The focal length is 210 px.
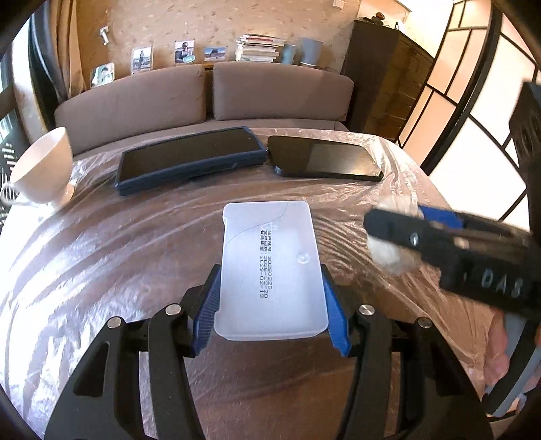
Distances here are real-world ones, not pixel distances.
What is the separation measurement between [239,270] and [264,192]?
0.09 meters

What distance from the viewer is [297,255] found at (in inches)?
4.51

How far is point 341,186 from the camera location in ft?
0.68

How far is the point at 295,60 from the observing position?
107.4cm

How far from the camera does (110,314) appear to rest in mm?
102

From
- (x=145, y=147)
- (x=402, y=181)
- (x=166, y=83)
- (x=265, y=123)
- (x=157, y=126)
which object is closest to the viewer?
(x=145, y=147)

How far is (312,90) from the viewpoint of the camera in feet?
3.41

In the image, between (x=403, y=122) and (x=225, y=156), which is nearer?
(x=225, y=156)

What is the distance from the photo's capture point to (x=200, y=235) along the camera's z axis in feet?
0.50

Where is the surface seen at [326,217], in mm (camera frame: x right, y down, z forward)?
(51, -4, 177)

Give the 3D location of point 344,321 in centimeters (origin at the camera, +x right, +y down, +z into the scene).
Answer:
(3.0, 3.9, 7.0)

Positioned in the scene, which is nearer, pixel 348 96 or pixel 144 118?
pixel 144 118

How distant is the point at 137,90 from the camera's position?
0.72 meters

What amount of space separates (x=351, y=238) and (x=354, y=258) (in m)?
0.02

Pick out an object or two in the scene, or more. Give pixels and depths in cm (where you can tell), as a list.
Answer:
- black tablet (324, 157): 22.4 cm
- translucent white plastic tray (270, 267): 11.2 cm
- white footed cup (44, 166)
- brown sofa (203, 98): 89.8 cm
- dark blue case (190, 158): 18.2 cm

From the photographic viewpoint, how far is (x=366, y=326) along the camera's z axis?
6.4cm

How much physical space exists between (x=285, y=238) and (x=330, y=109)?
134.2 cm

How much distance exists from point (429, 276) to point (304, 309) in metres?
0.15
